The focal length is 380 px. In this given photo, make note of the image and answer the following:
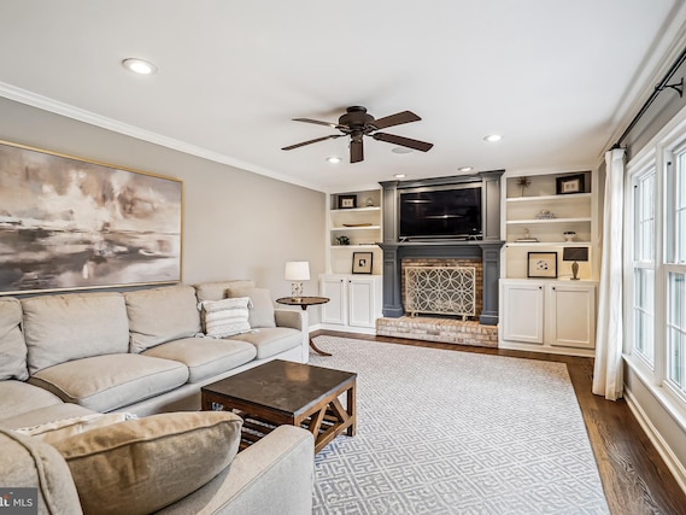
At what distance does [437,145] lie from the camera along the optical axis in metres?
3.93

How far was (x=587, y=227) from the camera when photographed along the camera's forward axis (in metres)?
4.96

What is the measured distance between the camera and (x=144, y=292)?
126 inches

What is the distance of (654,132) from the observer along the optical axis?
8.40 ft

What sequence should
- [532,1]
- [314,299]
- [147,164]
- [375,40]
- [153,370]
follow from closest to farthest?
[532,1]
[375,40]
[153,370]
[147,164]
[314,299]

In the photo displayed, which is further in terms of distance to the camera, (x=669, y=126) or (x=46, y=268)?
(x=46, y=268)

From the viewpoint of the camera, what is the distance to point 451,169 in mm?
5083

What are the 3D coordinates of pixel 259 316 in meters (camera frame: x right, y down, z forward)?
(-0.86, 0.61, 3.89)

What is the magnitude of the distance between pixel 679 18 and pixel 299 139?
9.09 ft

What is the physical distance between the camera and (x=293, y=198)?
219 inches

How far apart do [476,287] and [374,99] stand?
361 centimetres

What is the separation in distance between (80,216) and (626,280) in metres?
4.52

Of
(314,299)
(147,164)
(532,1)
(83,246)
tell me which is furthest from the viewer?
(314,299)

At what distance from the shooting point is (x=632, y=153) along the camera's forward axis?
3.08m

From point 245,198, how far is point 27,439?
4202mm

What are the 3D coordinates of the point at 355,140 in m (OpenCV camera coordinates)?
(0.09, -0.90, 2.90)

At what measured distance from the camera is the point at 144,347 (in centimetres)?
296

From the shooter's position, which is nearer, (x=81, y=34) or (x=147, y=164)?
(x=81, y=34)

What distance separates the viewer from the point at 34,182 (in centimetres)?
267

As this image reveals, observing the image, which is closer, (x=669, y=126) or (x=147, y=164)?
(x=669, y=126)

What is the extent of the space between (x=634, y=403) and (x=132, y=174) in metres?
4.57

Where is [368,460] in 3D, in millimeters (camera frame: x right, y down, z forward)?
(152, 1226, 2279)

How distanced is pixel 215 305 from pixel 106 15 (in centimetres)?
239
